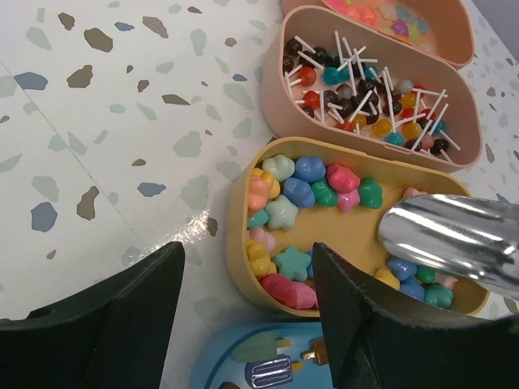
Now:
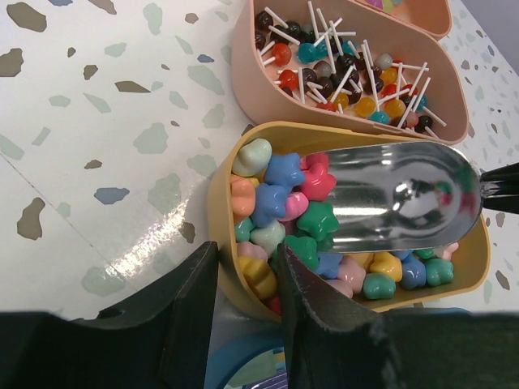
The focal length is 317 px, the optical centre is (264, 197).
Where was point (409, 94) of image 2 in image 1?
[426, 118]
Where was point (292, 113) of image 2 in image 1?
[310, 131]
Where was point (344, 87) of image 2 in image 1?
[362, 109]
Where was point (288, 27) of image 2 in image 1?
[315, 53]
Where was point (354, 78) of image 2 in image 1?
[374, 100]
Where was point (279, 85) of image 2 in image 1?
[301, 105]
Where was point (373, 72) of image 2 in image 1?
[392, 96]
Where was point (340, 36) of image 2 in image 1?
[363, 63]
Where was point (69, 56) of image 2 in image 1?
[127, 72]
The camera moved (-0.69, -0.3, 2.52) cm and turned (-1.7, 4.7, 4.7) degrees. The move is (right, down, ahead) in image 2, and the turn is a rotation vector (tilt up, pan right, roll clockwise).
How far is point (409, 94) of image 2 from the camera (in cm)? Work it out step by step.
Match in image 1: (426, 118)
Lens distortion: small
Without the rotation = (426, 118) rotated by (1.7, -4.7, -4.7) degrees = (389, 99)
Shift in x = 389 - 409 = -20 px
Pixels from centre = 389 - 264 = 125 px
Depth = (focal length * move right - pixels from centre * move ahead) / shift = (317 * (-0.69) - 125 * 2.52) / (-20) = (-218.73 - 315) / (-20) = -533.73 / (-20) = 26.7 cm
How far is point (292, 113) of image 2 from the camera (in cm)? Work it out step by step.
Match in image 1: (310, 131)
Lens distortion: small
Without the rotation = (310, 131) rotated by (1.7, -4.7, -4.7) degrees = (278, 119)
Shift in x = 278 - 292 = -14 px
Pixels from centre = 278 - 264 = 14 px
Depth = (focal length * move right - pixels from centre * move ahead) / shift = (317 * (-0.69) - 14 * 2.52) / (-14) = (-218.73 - 35.28) / (-14) = -254.01 / (-14) = 18.1 cm
